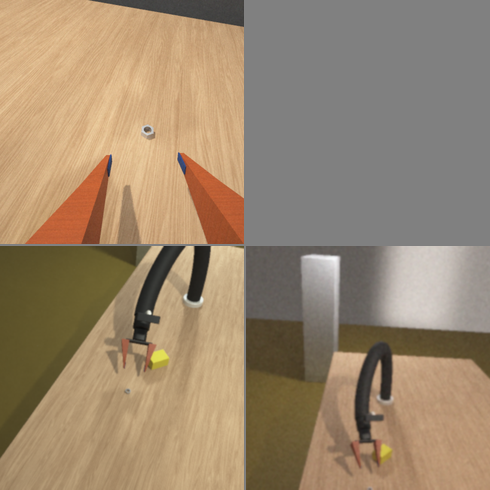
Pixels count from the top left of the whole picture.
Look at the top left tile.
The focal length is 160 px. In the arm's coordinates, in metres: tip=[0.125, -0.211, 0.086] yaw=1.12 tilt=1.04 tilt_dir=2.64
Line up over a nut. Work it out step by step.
Nut: at (148, 128)
Going straight down, the gripper lands at: (139, 173)
Offset right in the image ≈ 0.014 m
Offset up in the image ≈ 0.062 m
Image right, in the arm's axes = (cos(yaw), sin(yaw)) = (cos(1.12), sin(1.12)) = (0.436, 0.900)
Image up, in the arm's axes = (-sin(yaw), cos(yaw)) = (-0.900, 0.436)
Move = offset right × image right + offset up × image up = 0.014 × (0.436, 0.900) + 0.062 × (-0.900, 0.436) = (-0.050, 0.040) m
New position = tip + move = (0.125, -0.211) + (-0.050, 0.040) = (0.075, -0.171) m
Length of the move = √((-0.050)² + 0.040²) = 0.064 m
Lined up already (within 0.02 m)? 0.064 ≥ 0.02, so no
